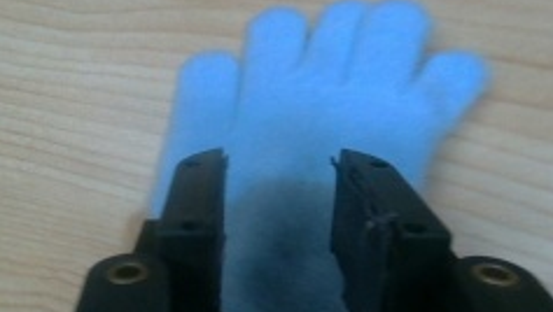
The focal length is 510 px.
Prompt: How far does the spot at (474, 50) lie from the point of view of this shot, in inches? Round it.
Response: Around 7 inches.

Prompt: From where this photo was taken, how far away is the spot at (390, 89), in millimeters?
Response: Around 145 millimeters.

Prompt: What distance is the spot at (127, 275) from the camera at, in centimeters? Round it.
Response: Around 7 centimeters.

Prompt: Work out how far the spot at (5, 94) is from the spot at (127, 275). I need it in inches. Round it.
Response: Around 5 inches.

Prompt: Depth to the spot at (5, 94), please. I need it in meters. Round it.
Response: Around 0.17 meters.

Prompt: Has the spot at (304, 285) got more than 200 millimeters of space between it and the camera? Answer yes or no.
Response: No.

